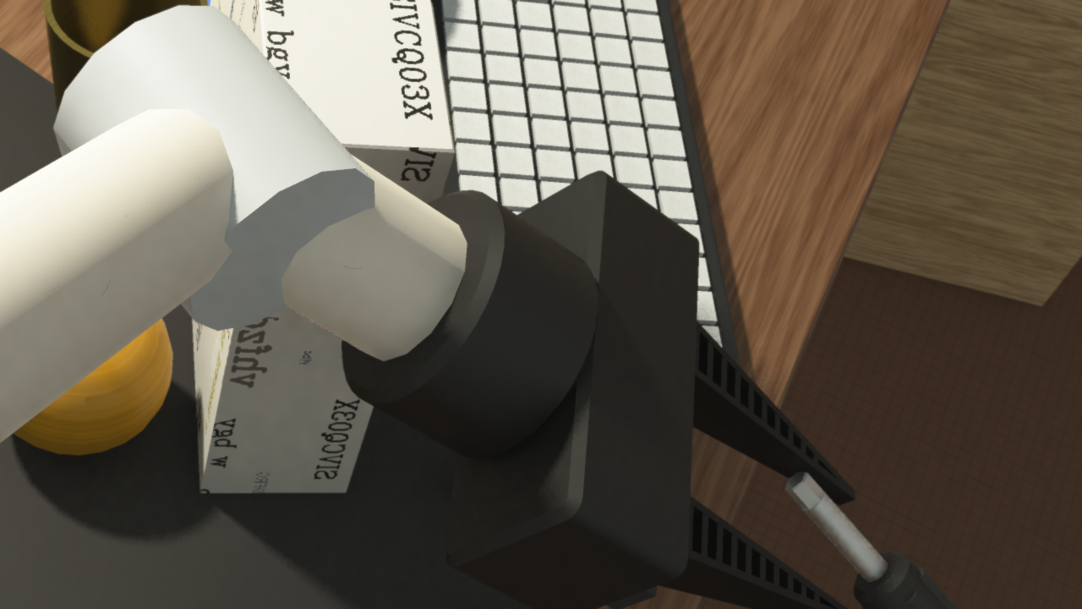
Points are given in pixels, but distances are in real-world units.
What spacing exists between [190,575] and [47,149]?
0.216 m

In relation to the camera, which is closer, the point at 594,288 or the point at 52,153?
the point at 594,288

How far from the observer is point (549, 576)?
537mm

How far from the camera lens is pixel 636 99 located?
0.903m

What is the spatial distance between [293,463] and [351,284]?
245 mm

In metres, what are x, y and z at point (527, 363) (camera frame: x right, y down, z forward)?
(-0.004, 0.016, 0.518)

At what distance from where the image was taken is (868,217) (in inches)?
76.30

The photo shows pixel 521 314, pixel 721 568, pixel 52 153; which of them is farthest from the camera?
pixel 52 153

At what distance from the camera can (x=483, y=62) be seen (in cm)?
89.7

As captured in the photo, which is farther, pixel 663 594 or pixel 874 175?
pixel 874 175

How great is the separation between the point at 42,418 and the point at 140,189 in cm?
28.5

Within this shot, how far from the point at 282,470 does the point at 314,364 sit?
0.075 meters

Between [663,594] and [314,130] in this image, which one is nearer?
[314,130]

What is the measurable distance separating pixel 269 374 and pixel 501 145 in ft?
0.751

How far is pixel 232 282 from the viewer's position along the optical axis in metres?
0.479

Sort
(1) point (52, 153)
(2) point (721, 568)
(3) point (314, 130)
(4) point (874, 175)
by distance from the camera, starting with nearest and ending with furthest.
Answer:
(3) point (314, 130) < (2) point (721, 568) < (1) point (52, 153) < (4) point (874, 175)

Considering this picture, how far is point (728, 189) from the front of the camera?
35.80 inches

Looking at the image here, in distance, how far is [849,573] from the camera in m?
1.759

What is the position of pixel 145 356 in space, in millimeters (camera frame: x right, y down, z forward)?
(-148, 19, 704)

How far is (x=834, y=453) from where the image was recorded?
1837mm

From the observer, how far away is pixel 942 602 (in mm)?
652

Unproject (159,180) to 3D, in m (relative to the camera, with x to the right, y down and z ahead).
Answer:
(-0.089, -0.029, 0.440)

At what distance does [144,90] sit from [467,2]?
0.455 m
